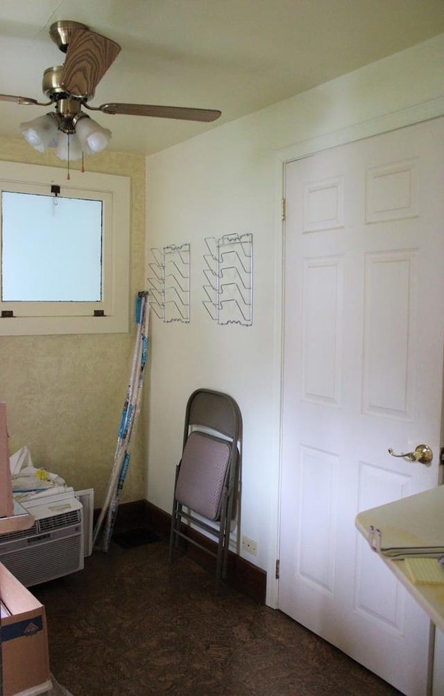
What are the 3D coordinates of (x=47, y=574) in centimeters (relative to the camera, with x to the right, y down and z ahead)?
(-92, 119, 299)

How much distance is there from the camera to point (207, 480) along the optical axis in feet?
10.2

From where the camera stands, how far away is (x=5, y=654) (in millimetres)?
1911

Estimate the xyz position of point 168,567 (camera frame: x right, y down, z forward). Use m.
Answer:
(-0.31, 1.28, 3.32)

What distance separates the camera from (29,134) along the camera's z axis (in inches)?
80.1

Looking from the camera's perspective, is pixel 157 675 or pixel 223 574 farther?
pixel 223 574

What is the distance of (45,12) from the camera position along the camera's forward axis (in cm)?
187

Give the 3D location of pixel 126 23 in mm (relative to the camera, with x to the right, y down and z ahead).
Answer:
(-328, -1112, 1950)

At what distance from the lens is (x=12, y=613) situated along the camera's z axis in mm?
1960

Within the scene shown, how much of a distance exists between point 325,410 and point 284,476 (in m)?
0.44

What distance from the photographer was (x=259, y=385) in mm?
2932

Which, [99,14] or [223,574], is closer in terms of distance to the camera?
[99,14]

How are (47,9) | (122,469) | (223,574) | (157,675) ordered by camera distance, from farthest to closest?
(122,469) > (223,574) > (157,675) > (47,9)

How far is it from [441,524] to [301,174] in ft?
5.76

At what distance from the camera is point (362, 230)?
2367 mm

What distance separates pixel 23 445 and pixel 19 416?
7.2 inches

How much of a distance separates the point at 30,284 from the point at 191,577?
1976mm

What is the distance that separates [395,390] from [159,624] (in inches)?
63.4

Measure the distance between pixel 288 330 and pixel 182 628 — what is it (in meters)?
1.51

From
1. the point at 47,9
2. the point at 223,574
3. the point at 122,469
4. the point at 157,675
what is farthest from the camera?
the point at 122,469

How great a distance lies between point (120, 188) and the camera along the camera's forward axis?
147 inches

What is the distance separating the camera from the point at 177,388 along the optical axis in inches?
141

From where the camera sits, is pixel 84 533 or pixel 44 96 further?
pixel 84 533
